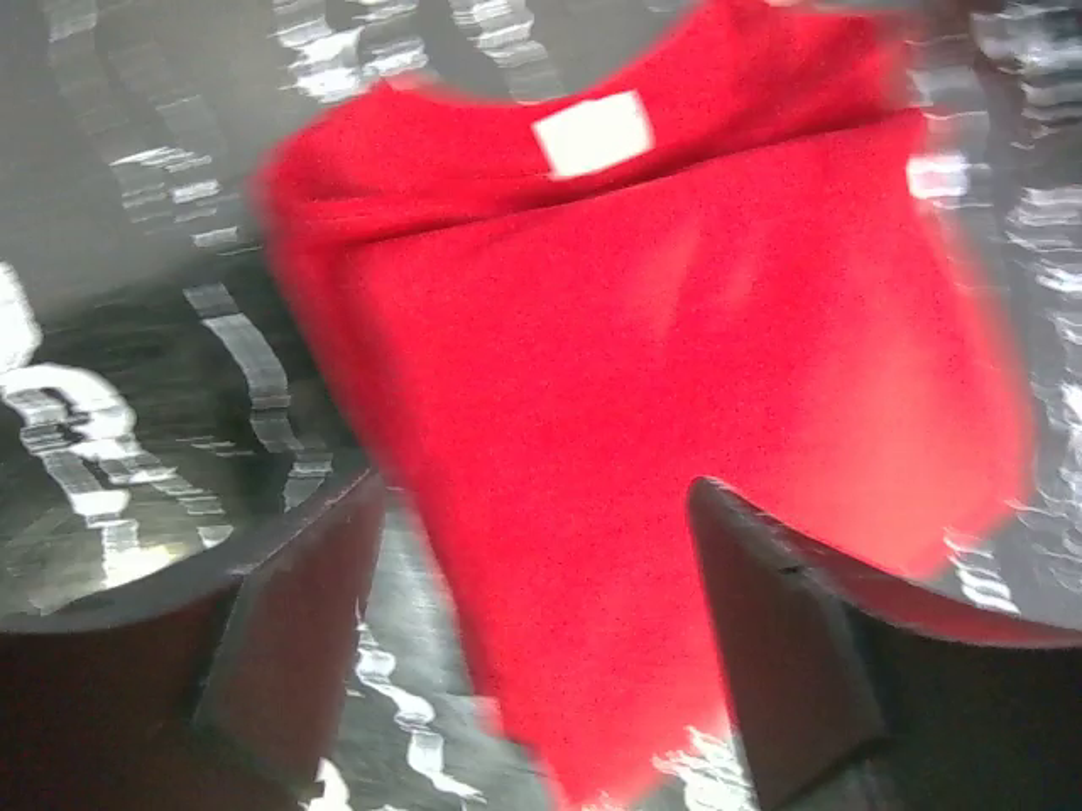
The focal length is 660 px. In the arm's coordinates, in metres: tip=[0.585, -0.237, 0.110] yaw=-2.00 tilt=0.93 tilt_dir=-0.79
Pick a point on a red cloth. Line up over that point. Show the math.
Red cloth: pixel (734, 304)
Spot straight below the gripper: (451, 468)
Error right in the image ≈ 0.100 m
Error up in the image ≈ 0.057 m
Image right, in the arm's axes = (cos(yaw), sin(yaw)) = (cos(-2.00), sin(-2.00)) = (-0.416, -0.909)
Image up, in the arm's axes = (-sin(yaw), cos(yaw)) = (0.909, -0.416)
Move = error right × image right + error up × image up = 0.100 × (-0.416, -0.909) + 0.057 × (0.909, -0.416) = (0.010, -0.115) m
New position = tip + move = (0.585, -0.237) + (0.010, -0.115) = (0.595, -0.352) m
Distance to move = √(0.010² + (-0.115)²) = 0.115 m
Lined up already (within 0.02 m)? 0.115 ≥ 0.02, so no
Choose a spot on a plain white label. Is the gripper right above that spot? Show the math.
Plain white label: pixel (599, 134)
Spot straight below the gripper: (451, 468)
Error right in the image ≈ 0.055 m
Error up in the image ≈ 0.117 m
Image right, in the arm's axes = (cos(yaw), sin(yaw)) = (cos(-2.00), sin(-2.00)) = (-0.416, -0.909)
Image up, in the arm's axes = (-sin(yaw), cos(yaw)) = (0.909, -0.416)
Move = error right × image right + error up × image up = 0.055 × (-0.416, -0.909) + 0.117 × (0.909, -0.416) = (0.083, -0.099) m
New position = tip + move = (0.585, -0.237) + (0.083, -0.099) = (0.668, -0.336) m
Distance to move = √(0.083² + (-0.099)²) = 0.129 m
Lined up (within 0.02 m)? 0.129 ≥ 0.02, so no
